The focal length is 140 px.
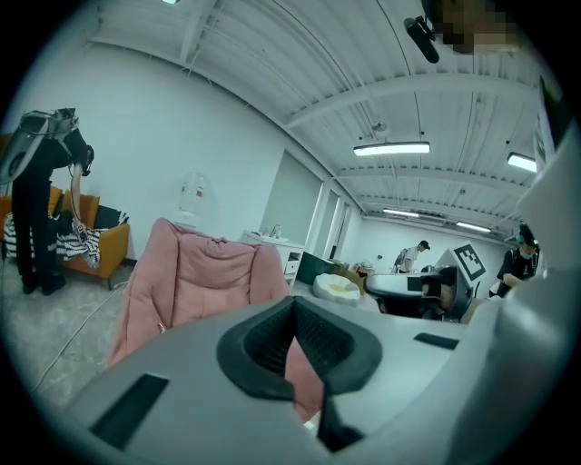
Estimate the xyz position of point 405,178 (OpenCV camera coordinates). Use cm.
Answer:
(257.6, -118.5, 243.8)

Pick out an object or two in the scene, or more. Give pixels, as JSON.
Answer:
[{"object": "white ceiling", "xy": [273, 64]}]

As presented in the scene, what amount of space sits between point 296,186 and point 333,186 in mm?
1342

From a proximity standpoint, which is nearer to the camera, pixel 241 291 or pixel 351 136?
pixel 241 291

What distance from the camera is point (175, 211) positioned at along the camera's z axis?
48.29 inches

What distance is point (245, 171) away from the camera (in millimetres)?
1902

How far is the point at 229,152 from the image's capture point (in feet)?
5.49

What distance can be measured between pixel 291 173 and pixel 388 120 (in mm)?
1899

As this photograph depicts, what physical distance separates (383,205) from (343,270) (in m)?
2.54

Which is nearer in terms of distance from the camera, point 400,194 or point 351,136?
point 351,136

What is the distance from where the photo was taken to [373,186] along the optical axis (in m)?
3.38

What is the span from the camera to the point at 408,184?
2.59 metres

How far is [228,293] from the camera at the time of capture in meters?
0.57

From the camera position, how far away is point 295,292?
219.6 cm

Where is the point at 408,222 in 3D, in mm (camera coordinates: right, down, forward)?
(3964, -305, 3795)

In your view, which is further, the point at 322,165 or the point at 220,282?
the point at 322,165

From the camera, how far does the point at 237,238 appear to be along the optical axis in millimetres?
1999

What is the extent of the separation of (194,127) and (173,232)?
1695mm
